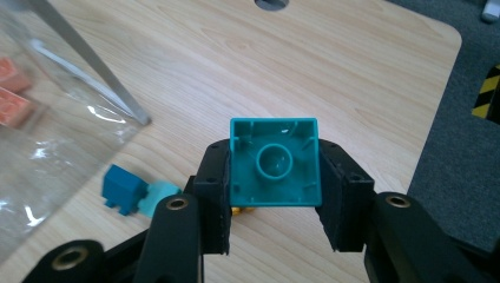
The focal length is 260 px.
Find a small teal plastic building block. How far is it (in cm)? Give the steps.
Position in the image: (272, 144)
Opposite edges: (275, 118), (275, 205)
Apparent span = 205 - 118 = 87 px
Physical span ≈ 3.2 cm
Depth = focal length · physical span / apparent span = 260 · 3.2 / 87 = 9.6 cm
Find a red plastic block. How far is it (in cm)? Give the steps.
Position in the image: (14, 80)
Opposite edges: (15, 64), (15, 91)
Apparent span = 91 - 64 = 27 px
Physical span ≈ 2.9 cm
Depth = focal length · physical span / apparent span = 260 · 2.9 / 27 = 27.9 cm
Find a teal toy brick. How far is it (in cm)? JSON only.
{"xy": [162, 189], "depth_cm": 21.6}
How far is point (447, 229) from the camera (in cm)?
85.0
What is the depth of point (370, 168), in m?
0.259
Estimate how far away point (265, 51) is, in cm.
31.8
